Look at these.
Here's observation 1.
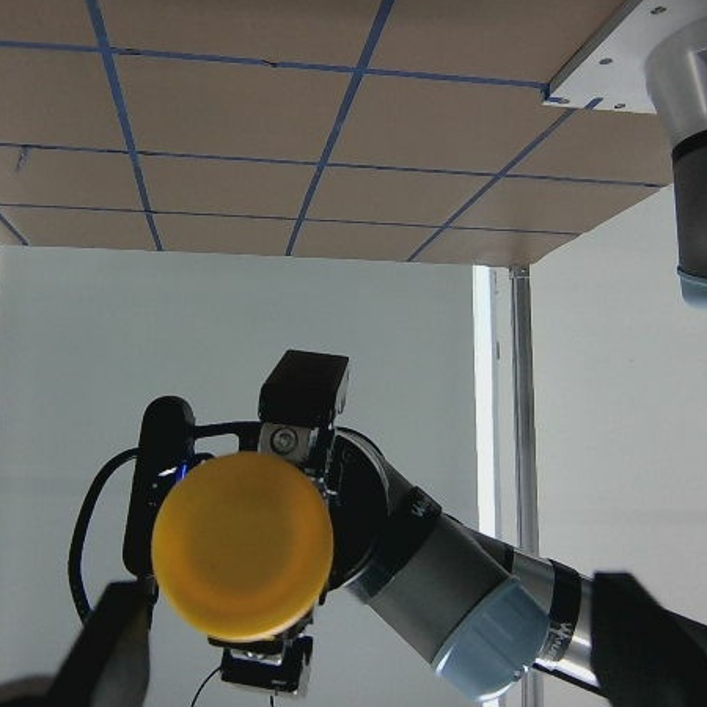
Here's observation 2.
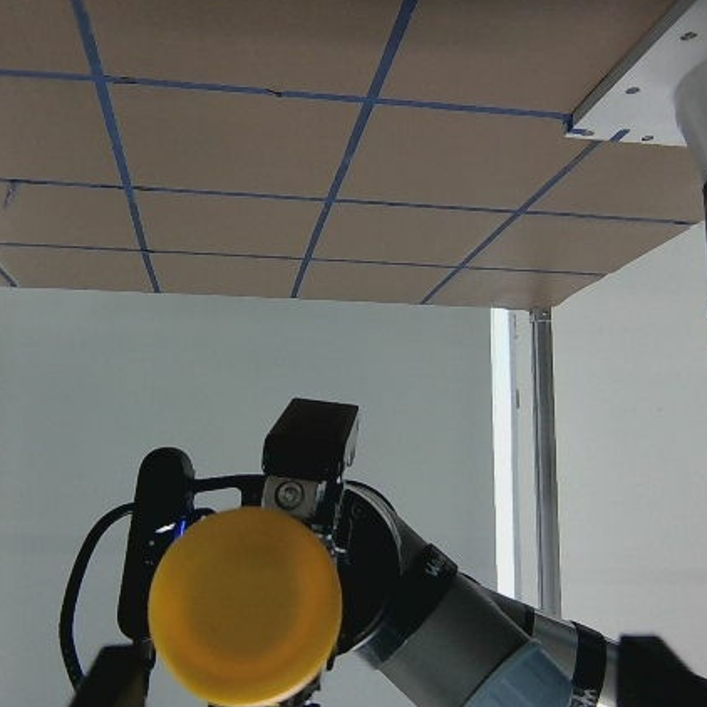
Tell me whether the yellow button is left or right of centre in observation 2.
left
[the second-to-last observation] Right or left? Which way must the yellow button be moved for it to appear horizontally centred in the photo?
right
